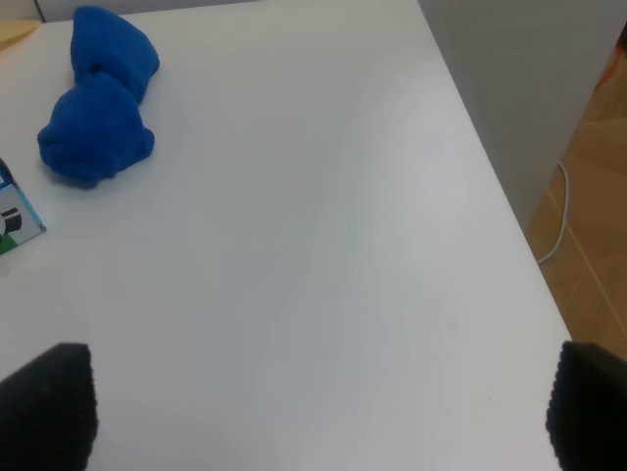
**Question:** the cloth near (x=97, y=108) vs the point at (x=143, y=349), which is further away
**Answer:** Checking the cloth near (x=97, y=108) against the point at (x=143, y=349), the farther from the camera turns out to be the cloth near (x=97, y=108).

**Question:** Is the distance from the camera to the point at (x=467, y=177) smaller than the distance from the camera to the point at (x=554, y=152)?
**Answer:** yes

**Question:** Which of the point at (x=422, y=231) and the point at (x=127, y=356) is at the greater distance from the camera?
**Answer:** Of the point at (x=422, y=231) and the point at (x=127, y=356), the one with the larger depth is the point at (x=422, y=231).

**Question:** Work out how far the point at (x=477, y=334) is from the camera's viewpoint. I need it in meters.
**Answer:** In this image, the depth of the point at (x=477, y=334) is roughly 0.401 metres.

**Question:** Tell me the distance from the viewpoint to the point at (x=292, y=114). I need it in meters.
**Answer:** In this image, the depth of the point at (x=292, y=114) is roughly 0.532 metres.

